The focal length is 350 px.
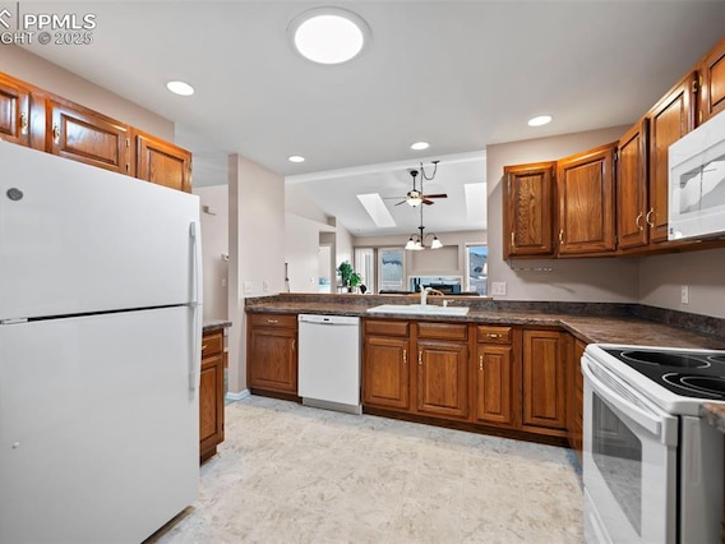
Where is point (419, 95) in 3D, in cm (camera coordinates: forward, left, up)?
(231, -37, 116)

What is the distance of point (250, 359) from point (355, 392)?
118cm

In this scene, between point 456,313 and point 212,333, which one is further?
point 456,313

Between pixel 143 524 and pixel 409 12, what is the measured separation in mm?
2534

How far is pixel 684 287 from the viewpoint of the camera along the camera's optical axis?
2.28 meters

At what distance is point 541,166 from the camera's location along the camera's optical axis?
2926 millimetres

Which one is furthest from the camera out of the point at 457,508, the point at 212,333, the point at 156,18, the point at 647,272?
the point at 647,272

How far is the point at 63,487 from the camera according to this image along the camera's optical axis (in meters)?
1.17

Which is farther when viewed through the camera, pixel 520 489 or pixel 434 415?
pixel 434 415

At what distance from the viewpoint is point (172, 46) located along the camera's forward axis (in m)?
1.75

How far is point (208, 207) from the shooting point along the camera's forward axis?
485cm

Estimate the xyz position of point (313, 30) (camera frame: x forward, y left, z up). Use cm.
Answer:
(168, 24, 117)

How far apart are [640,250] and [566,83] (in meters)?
1.12

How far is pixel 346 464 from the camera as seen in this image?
2.28 meters

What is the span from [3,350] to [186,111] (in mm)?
2019

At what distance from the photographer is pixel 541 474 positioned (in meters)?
2.24

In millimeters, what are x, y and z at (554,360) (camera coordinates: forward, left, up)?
(2573, -1362, -634)

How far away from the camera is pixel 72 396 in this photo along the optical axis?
1198 mm

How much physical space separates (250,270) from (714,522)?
342 centimetres

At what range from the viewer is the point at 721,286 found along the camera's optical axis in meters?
1.94

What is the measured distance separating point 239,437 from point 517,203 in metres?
2.91

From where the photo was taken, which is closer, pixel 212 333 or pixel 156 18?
pixel 156 18

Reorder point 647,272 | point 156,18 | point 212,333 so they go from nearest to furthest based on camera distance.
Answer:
point 156,18
point 212,333
point 647,272
